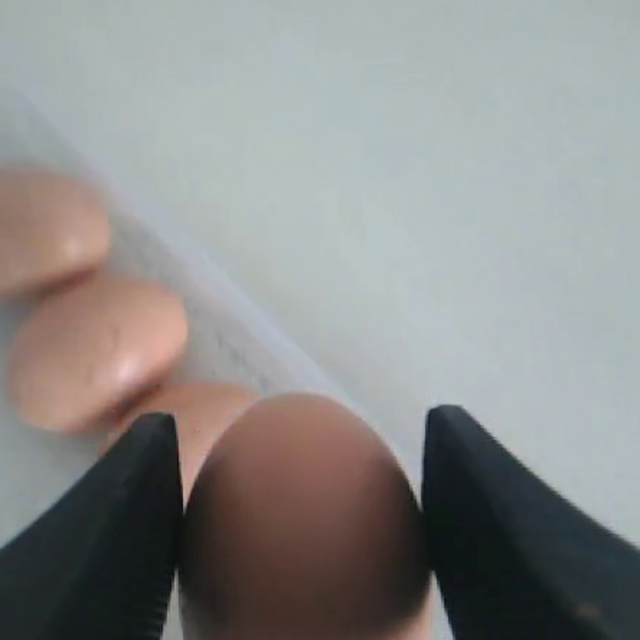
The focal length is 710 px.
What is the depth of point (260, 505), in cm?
10.3
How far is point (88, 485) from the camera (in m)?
0.093
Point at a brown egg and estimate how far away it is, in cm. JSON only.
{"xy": [303, 547], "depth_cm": 9.8}
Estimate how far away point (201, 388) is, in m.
0.205
